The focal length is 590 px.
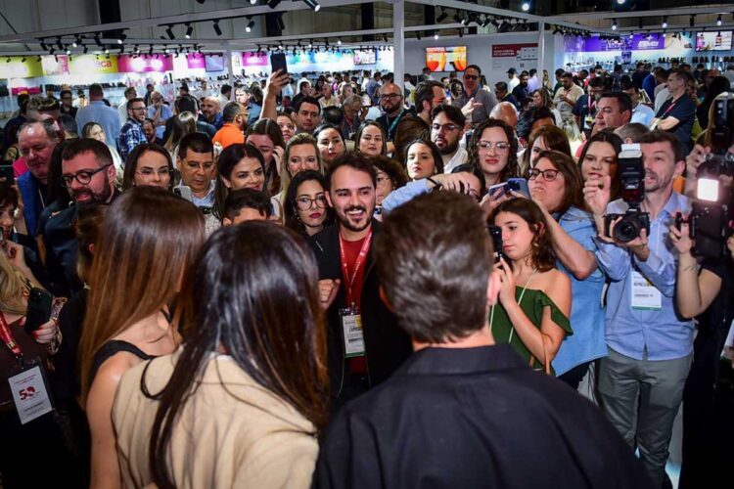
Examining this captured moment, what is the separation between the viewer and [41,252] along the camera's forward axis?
311 cm

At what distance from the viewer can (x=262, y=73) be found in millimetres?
18609

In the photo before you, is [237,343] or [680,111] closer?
[237,343]

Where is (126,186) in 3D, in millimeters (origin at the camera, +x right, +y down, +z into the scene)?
(-1301, -315, 3203)

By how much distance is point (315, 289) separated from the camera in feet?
4.07

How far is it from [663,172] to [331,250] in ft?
4.61

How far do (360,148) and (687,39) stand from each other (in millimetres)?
19754

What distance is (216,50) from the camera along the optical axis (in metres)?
16.6

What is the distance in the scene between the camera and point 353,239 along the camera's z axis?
8.21 ft

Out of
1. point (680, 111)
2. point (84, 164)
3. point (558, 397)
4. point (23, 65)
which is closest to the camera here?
point (558, 397)

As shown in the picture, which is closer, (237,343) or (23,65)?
(237,343)

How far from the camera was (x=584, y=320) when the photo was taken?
7.79 ft

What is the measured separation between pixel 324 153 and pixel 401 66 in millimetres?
3116

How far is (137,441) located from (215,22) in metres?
15.1

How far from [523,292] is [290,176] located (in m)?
2.01

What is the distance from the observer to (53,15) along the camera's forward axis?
1217cm

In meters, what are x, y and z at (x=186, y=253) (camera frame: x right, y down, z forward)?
(-0.47, 0.02, 1.53)

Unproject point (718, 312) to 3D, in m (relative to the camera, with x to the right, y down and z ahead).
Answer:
(1.46, 0.28, 2.46)

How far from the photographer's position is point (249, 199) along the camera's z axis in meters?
2.72

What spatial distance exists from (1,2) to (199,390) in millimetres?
12971

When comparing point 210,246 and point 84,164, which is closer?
point 210,246

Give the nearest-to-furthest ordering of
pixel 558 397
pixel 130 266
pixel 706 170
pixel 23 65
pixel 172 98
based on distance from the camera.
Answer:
pixel 558 397
pixel 130 266
pixel 706 170
pixel 23 65
pixel 172 98

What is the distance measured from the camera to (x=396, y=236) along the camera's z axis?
1.13m
